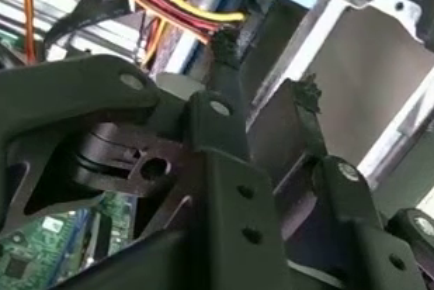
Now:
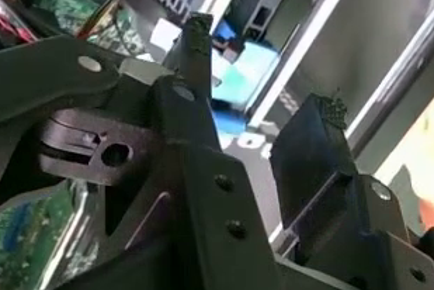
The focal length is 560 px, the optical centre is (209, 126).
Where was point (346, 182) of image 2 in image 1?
on the gripper
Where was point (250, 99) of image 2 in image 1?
hidden
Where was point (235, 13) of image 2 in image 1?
hidden
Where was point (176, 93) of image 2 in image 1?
on the gripper
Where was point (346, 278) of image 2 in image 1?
on the gripper
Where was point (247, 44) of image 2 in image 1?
hidden
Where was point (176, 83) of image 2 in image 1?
on the gripper
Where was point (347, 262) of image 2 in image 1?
on the gripper
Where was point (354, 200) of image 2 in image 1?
on the gripper
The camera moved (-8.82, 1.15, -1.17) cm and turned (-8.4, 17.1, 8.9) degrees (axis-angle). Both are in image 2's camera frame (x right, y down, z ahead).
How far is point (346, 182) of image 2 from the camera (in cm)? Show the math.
In image 1: it moves with the camera, so can't triangulate
Estimated depth: about 12.2 cm
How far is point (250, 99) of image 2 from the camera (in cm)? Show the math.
In image 1: hidden, so can't triangulate
Estimated depth: about 22.4 cm
